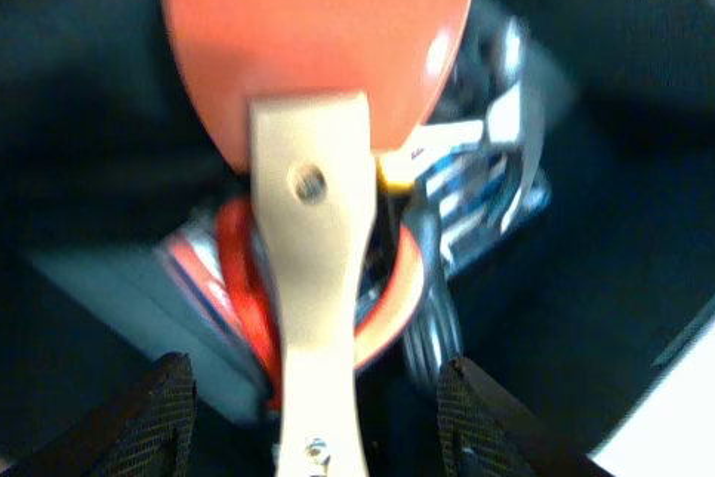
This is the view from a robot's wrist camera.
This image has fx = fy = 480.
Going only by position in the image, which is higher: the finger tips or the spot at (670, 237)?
In the image, the spot at (670, 237) appears higher than the finger tips.
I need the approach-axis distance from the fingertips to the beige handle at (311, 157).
5.5cm along the approach axis.
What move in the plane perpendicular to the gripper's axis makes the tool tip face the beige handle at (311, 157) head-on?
0.2cm to the left and 2.7cm up.
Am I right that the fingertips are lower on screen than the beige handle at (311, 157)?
Yes.
